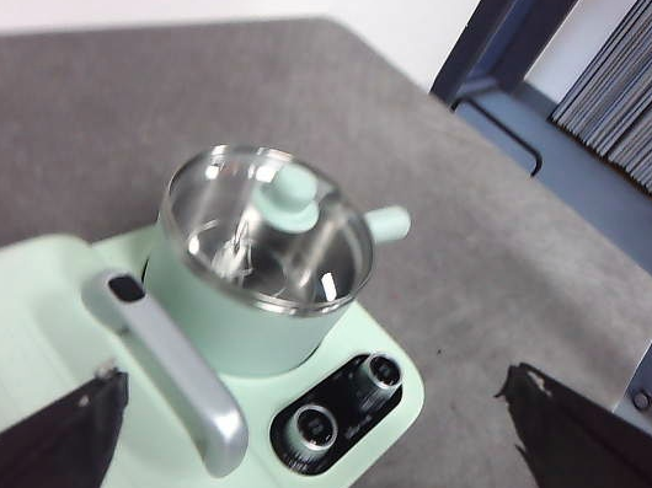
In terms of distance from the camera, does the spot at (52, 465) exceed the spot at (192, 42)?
no

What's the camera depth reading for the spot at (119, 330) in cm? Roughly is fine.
34

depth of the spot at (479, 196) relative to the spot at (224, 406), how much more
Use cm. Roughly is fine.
54

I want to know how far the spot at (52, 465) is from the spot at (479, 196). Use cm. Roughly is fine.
81

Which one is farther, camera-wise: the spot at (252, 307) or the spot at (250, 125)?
spot at (250, 125)

